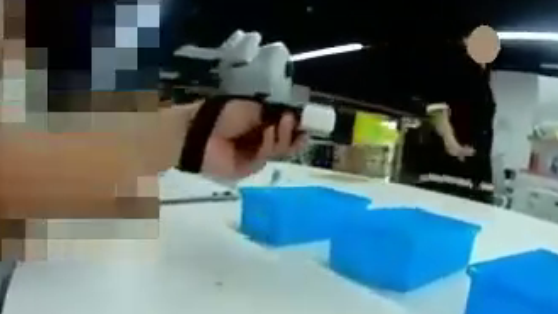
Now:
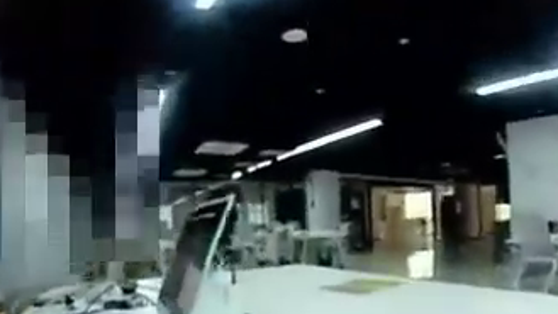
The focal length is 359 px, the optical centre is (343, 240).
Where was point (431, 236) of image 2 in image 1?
[390, 164]
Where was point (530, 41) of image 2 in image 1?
[523, 4]
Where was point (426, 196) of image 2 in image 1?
[391, 125]
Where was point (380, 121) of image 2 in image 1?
[361, 45]
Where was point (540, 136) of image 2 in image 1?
[514, 89]
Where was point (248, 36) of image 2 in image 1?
out of view
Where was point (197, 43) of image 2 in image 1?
out of view
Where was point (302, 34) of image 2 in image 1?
out of view
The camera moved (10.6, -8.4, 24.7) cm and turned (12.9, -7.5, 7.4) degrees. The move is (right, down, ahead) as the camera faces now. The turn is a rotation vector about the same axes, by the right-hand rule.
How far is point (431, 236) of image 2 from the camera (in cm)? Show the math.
Same point in image 1: (390, 164)
Lens distortion: small
Corrected for the turn = (390, 164) rotated by (-12.9, 7.5, -7.4) degrees = (432, 237)
Disparity in x = 432 − 431 = 1 px, too small to triangulate
Depth by eye ≈ 436.1 cm
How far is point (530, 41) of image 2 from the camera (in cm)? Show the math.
Same point in image 1: (523, 4)
Lens distortion: too large to triangulate
Depth by eye ≈ 248.5 cm
